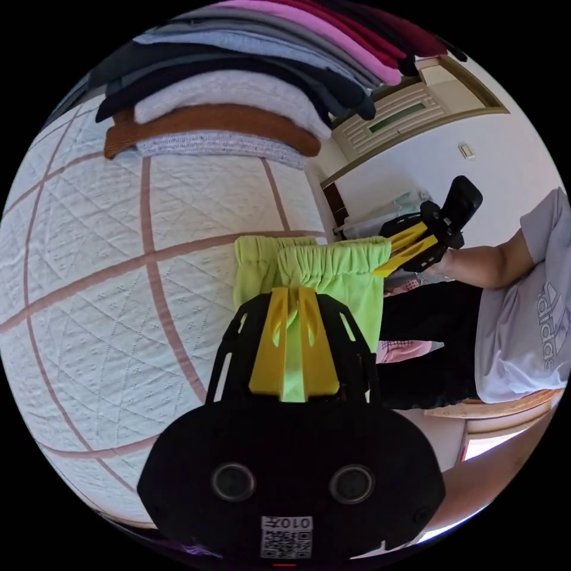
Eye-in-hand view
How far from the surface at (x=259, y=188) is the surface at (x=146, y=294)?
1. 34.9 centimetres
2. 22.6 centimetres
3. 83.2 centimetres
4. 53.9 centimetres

2.

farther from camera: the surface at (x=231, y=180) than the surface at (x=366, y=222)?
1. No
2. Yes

1.

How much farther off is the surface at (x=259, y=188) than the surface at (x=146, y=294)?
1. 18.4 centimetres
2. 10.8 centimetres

2.

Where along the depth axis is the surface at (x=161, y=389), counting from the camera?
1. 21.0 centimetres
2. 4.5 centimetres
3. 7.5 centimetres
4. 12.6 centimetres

4.

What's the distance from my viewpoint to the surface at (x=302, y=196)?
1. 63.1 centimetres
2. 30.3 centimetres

2.

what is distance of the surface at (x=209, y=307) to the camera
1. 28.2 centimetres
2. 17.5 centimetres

2.

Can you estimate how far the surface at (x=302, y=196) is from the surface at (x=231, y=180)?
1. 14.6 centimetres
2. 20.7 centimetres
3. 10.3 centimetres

1.

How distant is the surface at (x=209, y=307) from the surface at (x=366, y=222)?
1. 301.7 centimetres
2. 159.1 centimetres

2.

